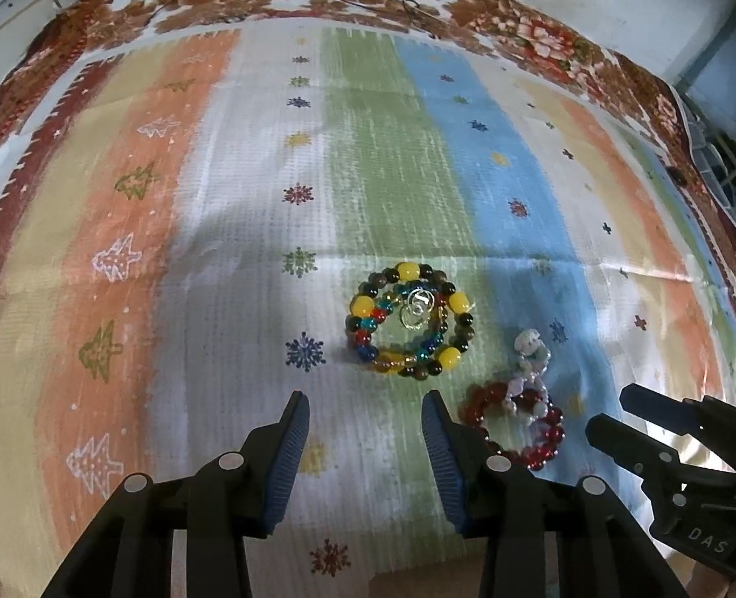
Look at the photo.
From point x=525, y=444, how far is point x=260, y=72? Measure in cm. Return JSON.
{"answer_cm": 42.2}
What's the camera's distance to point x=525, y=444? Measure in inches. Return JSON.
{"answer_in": 7.3}
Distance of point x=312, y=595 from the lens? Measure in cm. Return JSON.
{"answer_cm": 12.1}
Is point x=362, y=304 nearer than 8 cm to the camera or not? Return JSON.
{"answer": false}
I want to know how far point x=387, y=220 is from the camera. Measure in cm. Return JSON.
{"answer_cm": 23.2}
